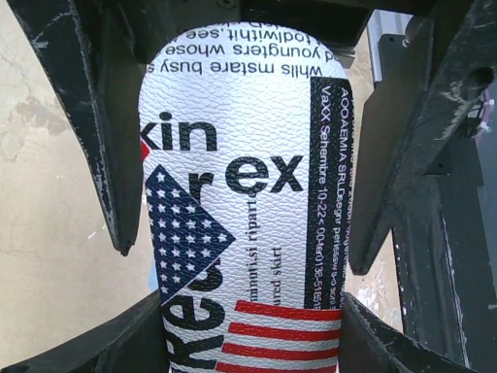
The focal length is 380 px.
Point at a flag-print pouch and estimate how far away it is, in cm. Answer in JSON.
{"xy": [246, 102], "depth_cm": 9.8}
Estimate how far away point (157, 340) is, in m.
0.119
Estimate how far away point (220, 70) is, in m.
0.095
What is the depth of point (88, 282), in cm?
36.9
